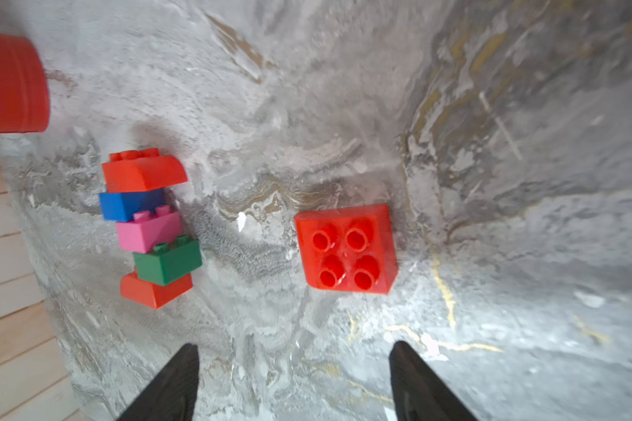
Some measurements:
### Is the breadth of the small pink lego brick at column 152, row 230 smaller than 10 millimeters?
no

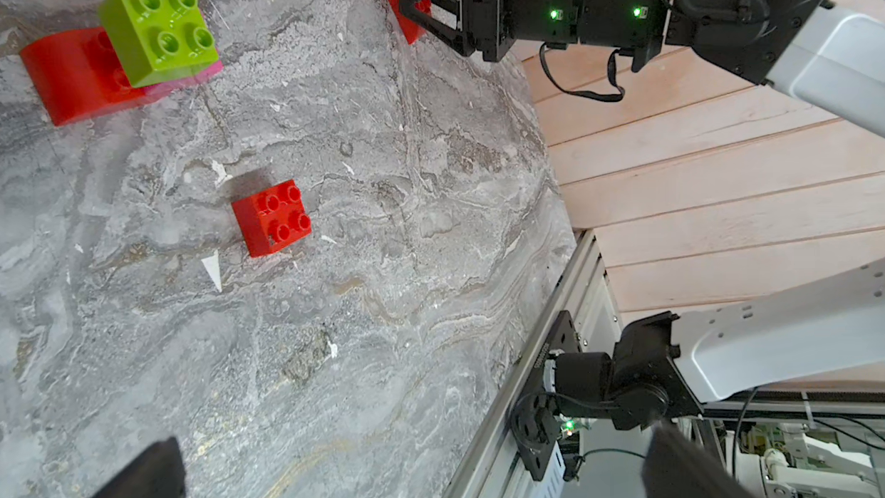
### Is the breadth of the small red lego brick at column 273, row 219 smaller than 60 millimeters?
yes

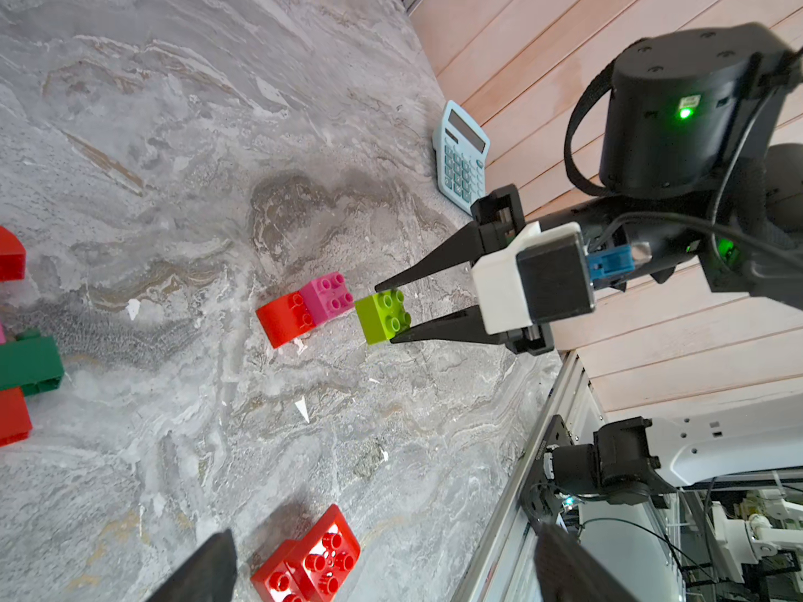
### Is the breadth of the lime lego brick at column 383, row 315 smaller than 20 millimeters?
no

